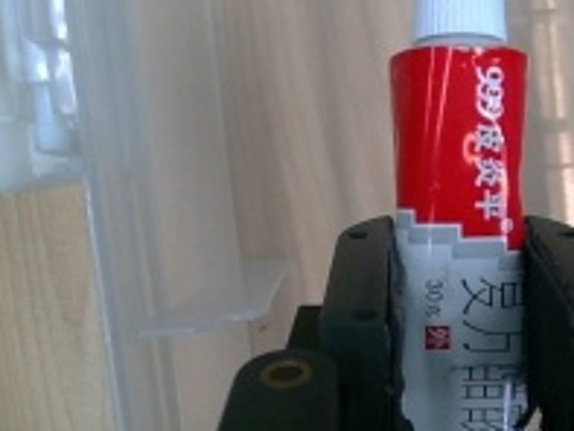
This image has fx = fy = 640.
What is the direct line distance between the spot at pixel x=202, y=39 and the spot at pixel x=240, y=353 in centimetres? 9.7 cm
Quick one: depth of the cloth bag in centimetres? can't see any cloth bag
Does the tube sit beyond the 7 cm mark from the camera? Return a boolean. true
